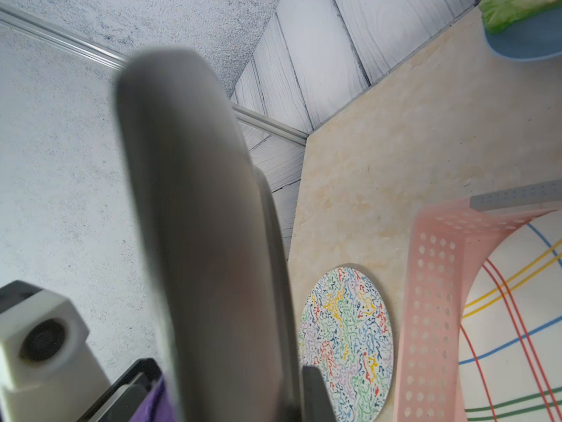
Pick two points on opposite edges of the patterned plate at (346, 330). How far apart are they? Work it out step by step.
Real size ≈ 23.3 cm
Edge pixels: (315, 286), (384, 402)
Apparent size = √((384 − 315)² + (402 − 286)²) = 135 px
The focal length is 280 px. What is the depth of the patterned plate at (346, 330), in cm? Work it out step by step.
Distance = focal length × real size ÷ apparent size = 280 × 23.3 ÷ 135 = 48.3 cm
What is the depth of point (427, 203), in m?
0.41
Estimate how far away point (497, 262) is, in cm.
30.9
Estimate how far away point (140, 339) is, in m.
0.64
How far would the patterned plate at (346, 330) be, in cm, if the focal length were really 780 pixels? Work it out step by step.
Distance = focal length × real size ÷ apparent size = 780 × 23.3 ÷ 135 = 134.6 cm
